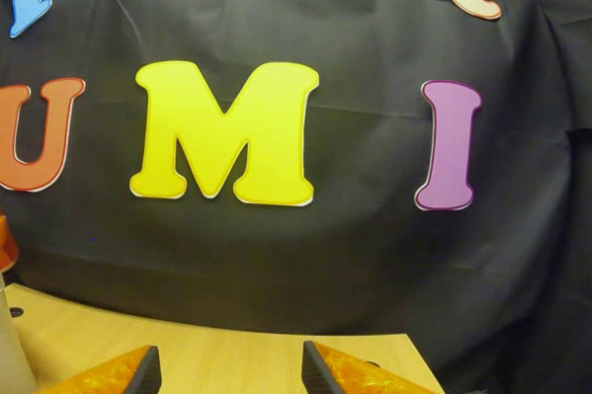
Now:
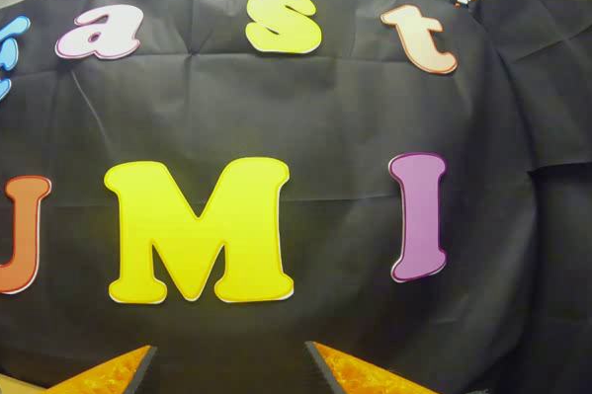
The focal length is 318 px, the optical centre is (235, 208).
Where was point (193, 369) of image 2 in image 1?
[201, 275]
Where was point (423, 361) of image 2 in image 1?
[436, 307]
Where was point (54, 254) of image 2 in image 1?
[81, 149]
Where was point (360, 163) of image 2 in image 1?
[393, 83]
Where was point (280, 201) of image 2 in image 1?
[307, 106]
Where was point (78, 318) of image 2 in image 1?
[96, 215]
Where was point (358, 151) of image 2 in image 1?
[392, 72]
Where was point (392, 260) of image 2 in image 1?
[417, 184]
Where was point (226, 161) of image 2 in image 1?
[257, 64]
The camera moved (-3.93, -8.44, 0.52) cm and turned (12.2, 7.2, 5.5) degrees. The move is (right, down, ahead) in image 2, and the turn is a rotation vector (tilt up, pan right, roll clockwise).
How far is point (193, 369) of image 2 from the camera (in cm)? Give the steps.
Match in image 1: (201, 275)
Lens distortion: too large to triangulate
Depth ≈ 60.1 cm
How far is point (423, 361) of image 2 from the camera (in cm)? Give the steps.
Match in image 1: (436, 307)
Lens distortion: too large to triangulate
Depth ≈ 62.1 cm
